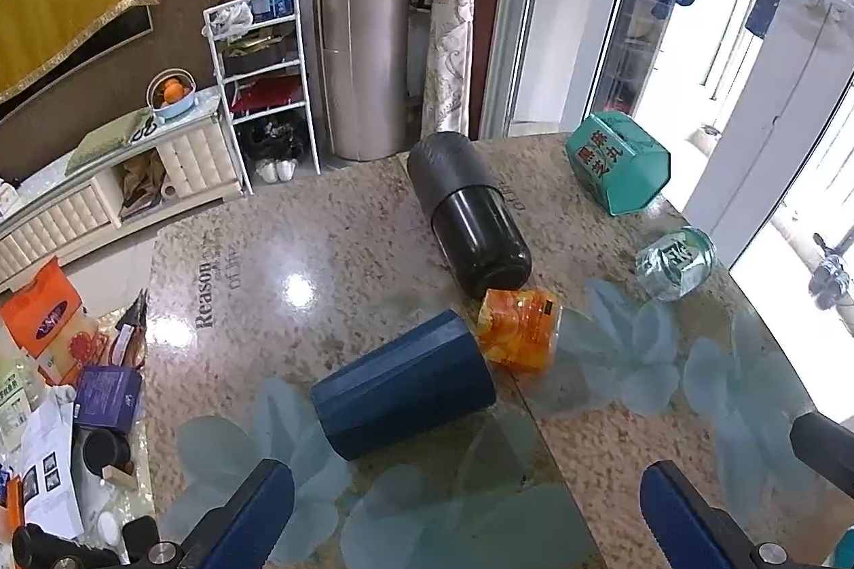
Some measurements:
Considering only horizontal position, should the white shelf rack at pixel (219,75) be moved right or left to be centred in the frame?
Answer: right
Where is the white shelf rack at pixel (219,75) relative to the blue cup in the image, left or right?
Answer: left
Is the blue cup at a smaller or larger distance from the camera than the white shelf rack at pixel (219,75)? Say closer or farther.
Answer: closer
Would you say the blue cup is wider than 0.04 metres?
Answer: yes
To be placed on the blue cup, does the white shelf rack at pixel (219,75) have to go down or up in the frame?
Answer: down
